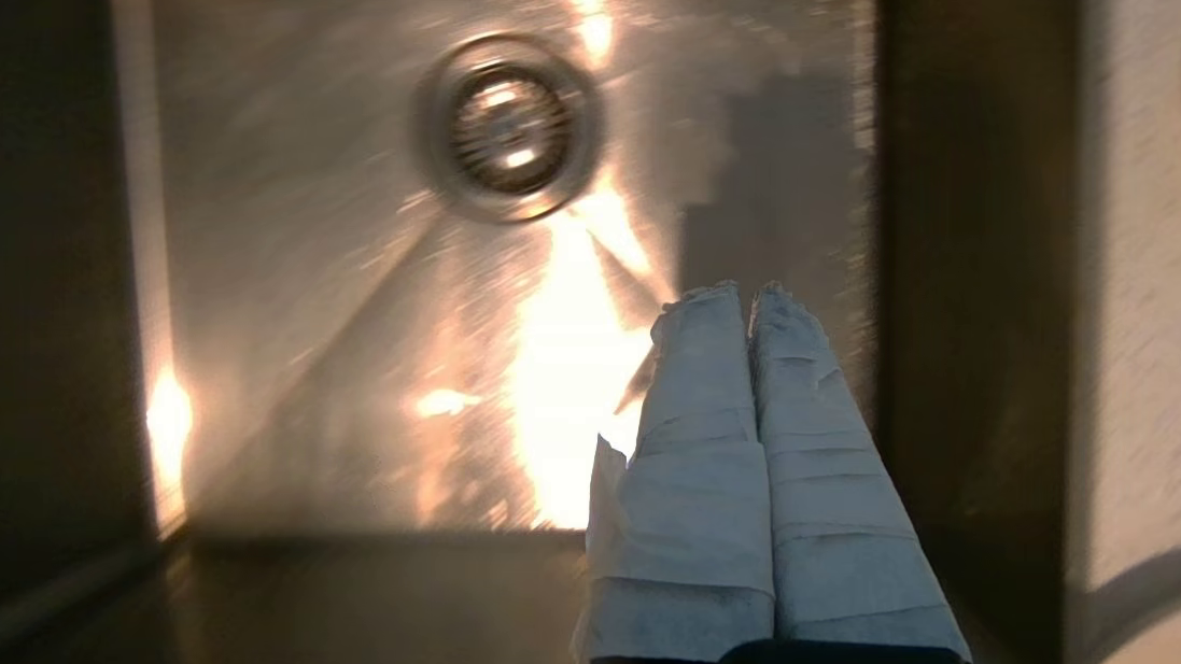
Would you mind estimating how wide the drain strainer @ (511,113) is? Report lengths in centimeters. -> About 11 centimeters
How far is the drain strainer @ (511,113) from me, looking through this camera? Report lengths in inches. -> About 18 inches
